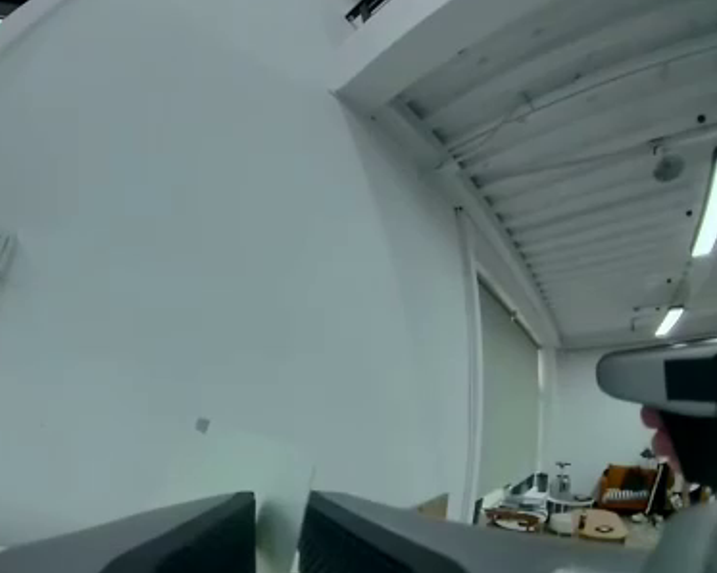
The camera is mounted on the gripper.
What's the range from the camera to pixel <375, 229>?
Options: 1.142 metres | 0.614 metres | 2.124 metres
1.142 metres

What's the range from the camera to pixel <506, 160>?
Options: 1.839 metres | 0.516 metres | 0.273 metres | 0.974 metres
1.839 metres

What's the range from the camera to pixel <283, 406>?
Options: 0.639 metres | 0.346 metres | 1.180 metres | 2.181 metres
0.639 metres

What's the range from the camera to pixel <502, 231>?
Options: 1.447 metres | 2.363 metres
2.363 metres

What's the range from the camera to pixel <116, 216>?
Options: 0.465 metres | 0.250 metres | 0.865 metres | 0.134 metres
0.465 metres

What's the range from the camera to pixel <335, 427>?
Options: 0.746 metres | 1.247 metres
0.746 metres

